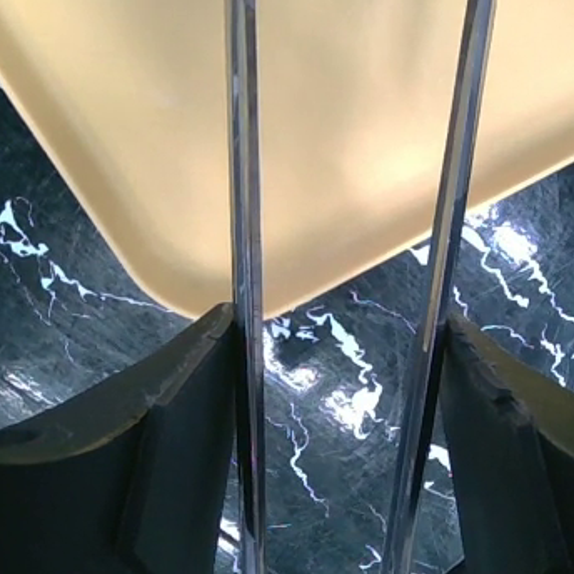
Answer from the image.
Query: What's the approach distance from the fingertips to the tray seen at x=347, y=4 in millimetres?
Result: 90
